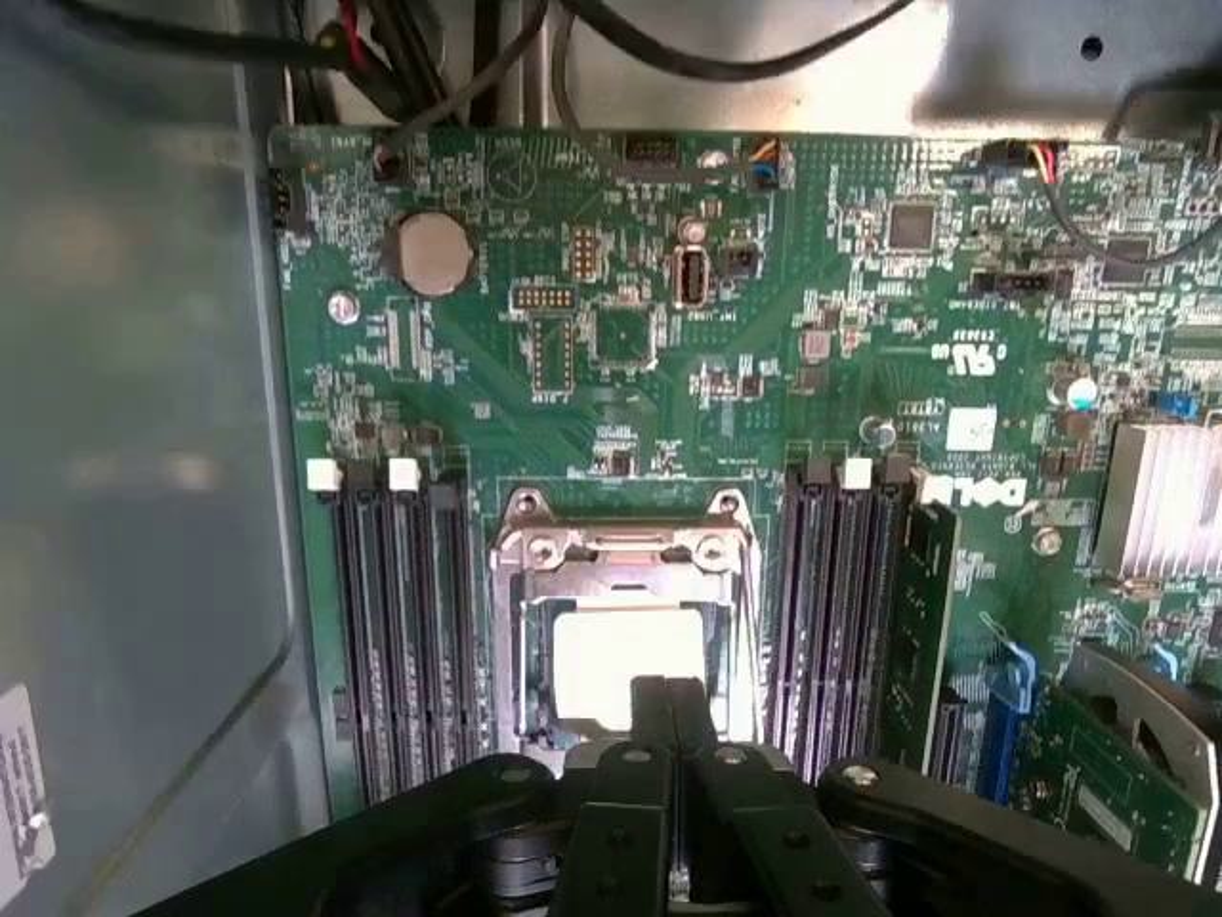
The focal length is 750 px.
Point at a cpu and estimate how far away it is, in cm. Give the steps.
Pixel: (592, 660)
Endpoints: (552, 673), (703, 667)
Apparent size = sqrt((703 - 552)^2 + (673 - 667)^2) = 151 px
Physical size ≈ 4.3 cm
Depth = focal length * physical size / apparent size = 750 * 4.3 / 151 = 21.4 cm
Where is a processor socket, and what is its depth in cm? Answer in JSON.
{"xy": [617, 554], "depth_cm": 20.7}
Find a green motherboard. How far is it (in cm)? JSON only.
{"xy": [632, 346], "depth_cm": 19.9}
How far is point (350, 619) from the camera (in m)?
0.214
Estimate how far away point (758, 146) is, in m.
0.181
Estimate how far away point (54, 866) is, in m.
0.117
